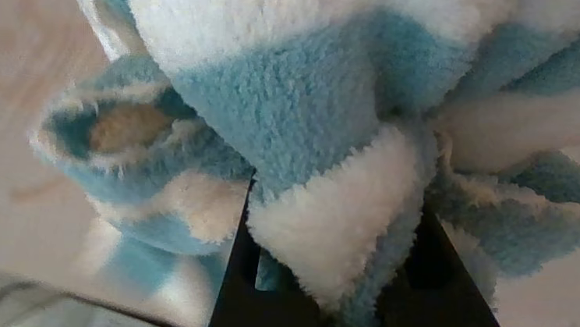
**Question:** distance camera point (60, 247)
Give it in meters. Round it. Reply in plain English.
**Answer:** Point (60, 247) sits about 0.37 metres away.

**Question:** distance camera point (86, 276)
Give it in meters. Round it. Reply in plain English.
**Answer:** Somewhere near 0.36 metres.

**Question:** What depth would a depth sensor at the camera report for point (542, 284)? Give it in meters. Round it. Reply in plain English.
**Answer:** I'd estimate 0.37 metres.

